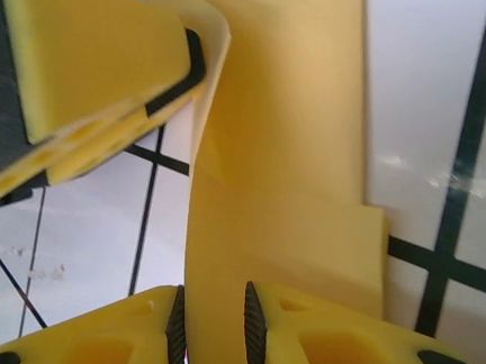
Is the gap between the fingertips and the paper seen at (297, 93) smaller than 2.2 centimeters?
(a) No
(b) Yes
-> a
